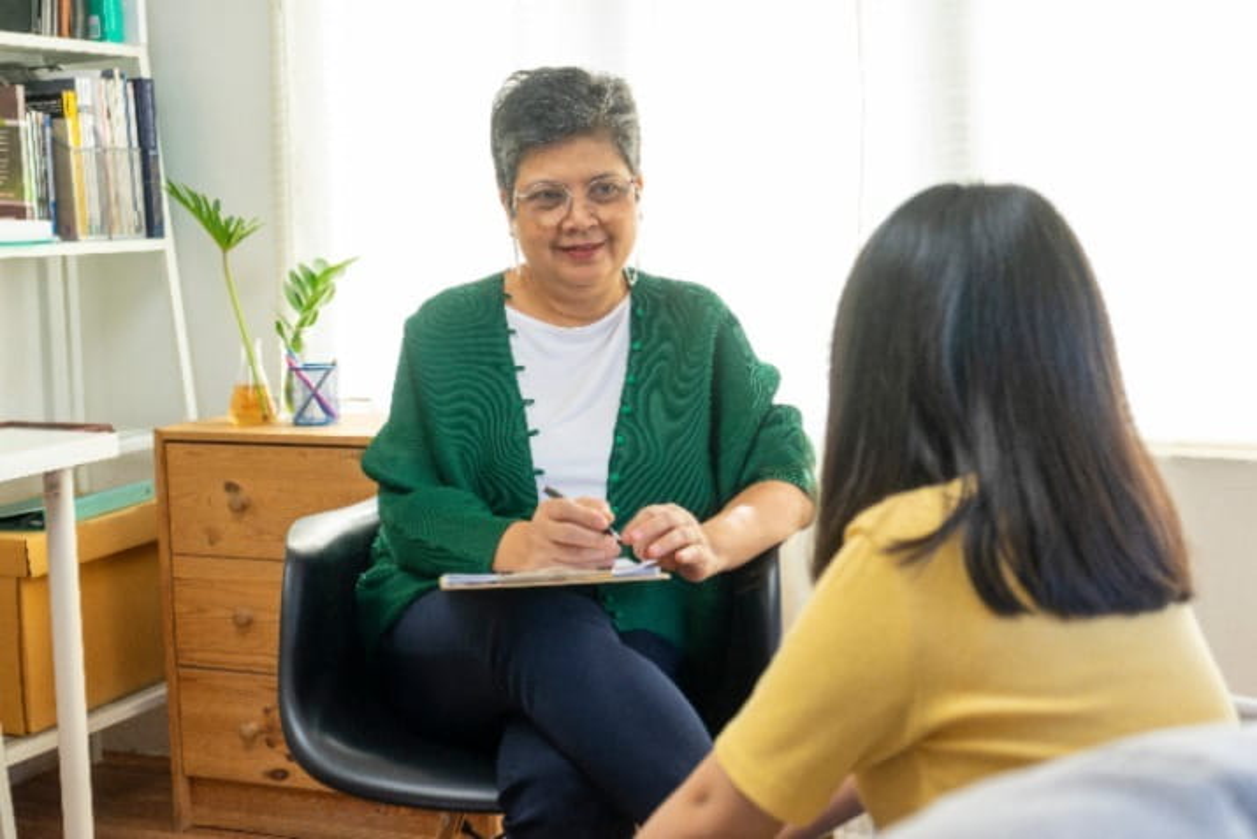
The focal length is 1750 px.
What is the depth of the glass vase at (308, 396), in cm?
280.9
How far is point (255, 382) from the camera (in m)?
2.865
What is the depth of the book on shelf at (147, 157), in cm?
300.6
